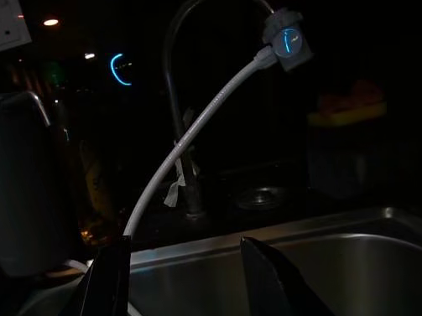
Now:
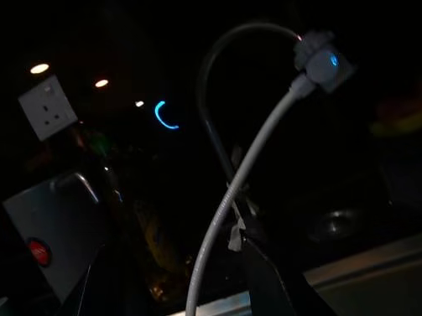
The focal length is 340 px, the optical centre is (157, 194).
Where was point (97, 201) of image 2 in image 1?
[48, 124]
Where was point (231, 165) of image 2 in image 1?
[182, 124]
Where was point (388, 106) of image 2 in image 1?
[328, 99]
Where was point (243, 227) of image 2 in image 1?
[183, 184]
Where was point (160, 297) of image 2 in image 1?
[89, 241]
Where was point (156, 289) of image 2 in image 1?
[86, 233]
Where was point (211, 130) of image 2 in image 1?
[170, 84]
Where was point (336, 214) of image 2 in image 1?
[264, 188]
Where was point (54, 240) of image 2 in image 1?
out of view
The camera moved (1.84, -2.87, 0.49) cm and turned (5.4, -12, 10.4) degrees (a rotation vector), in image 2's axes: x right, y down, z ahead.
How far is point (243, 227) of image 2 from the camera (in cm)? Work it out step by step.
Match in image 1: (183, 184)
Lens distortion: small
Corrected for the turn = (183, 184) rotated by (-5.4, 12, -10.4) degrees = (257, 205)
Parallax in y = 205 - 227 = -22 px
Pixels from centre = 205 - 194 = 11 px
Depth = (focal length × move down - pixels from centre × move ahead) / parallax = (340 × (-2.87) - 11 × 0.49) / (-22) = (-975.8 - 5.39) / (-22) = -981.19 / (-22) = 44.6 cm
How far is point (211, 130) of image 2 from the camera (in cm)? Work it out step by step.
Match in image 1: (170, 84)
Lens distortion: small
Corrected for the turn = (170, 84) rotated by (-5.4, 12, -10.4) degrees = (224, 109)
Parallax in y = 109 - 130 = -21 px
Pixels from centre = 109 - 194 = -85 px
Depth = (focal length × move down - pixels from centre × move ahead) / parallax = (340 × (-2.87) - (-85) × 0.49) / (-21) = (-975.8 - (-41.65)) / (-21) = -934.15 / (-21) = 44.5 cm
